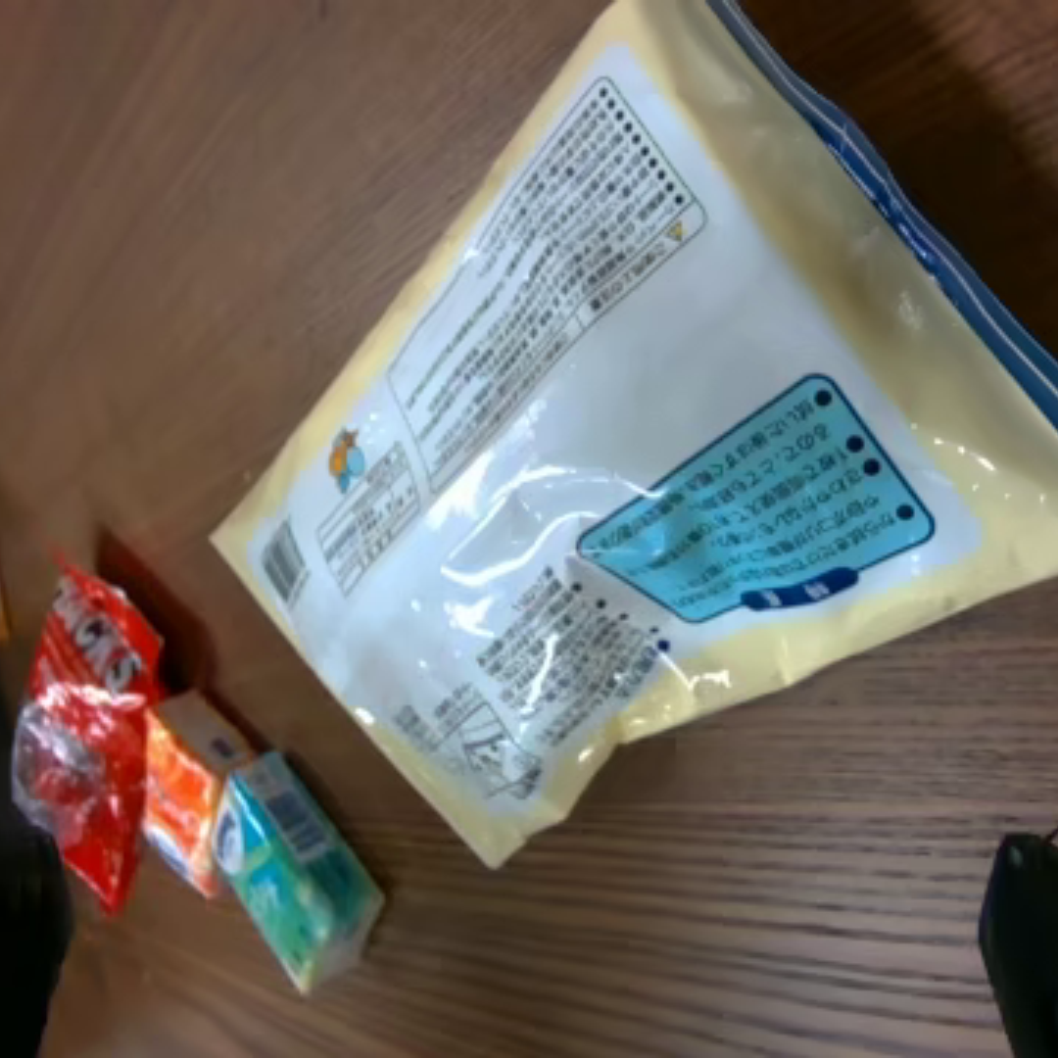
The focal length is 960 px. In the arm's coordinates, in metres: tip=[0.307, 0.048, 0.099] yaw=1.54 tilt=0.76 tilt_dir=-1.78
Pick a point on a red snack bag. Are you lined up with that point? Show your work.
Red snack bag: pixel (80, 759)
Where the gripper would land, going straight down: (912, 609)
Error right in the picture ≈ -0.354 m
Error up in the picture ≈ -0.171 m
Picture right, in the arm's axes = (cos(yaw), sin(yaw)) = (cos(1.54), sin(1.54)) = (0.031, 1.000)
Picture up, in the arm's axes = (-sin(yaw), cos(yaw)) = (-1.000, 0.031)
Move = error right × picture right + error up × picture up = -0.354 × (0.031, 1.000) + (-0.171) × (-1.000, 0.031) = (0.160, -0.359) m
Target = tip + move = (0.307, 0.048) + (0.160, -0.359) = (0.467, -0.311) m
Length of the move = √(0.160² + (-0.359)²) = 0.393 m
Lined up (within 0.02 m)? 0.393 ≥ 0.02, so no
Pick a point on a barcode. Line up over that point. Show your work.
Barcode: pixel (283, 562)
Where the gripper would land, going straight down: (912, 609)
Error right in the picture ≈ -0.162 m
Error up in the picture ≈ -0.027 m (as if seen from straight overhead; perspective puts the point's pixel above the landing spot)
Picture right, in the arm's axes = (cos(yaw), sin(yaw)) = (cos(1.54), sin(1.54)) = (0.031, 1.000)
Picture up, in the arm's axes = (-sin(yaw), cos(yaw)) = (-1.000, 0.031)
Move = error right × picture right + error up × picture up = -0.162 × (0.031, 1.000) + (-0.027) × (-1.000, 0.031) = (0.022, -0.163) m
Target = tip + move = (0.307, 0.048) + (0.022, -0.163) = (0.329, -0.115) m
Length of the move = √(0.022² + (-0.163)²) = 0.164 m
Lined up before moving (within 0.02 m)? 0.164 ≥ 0.02, so no
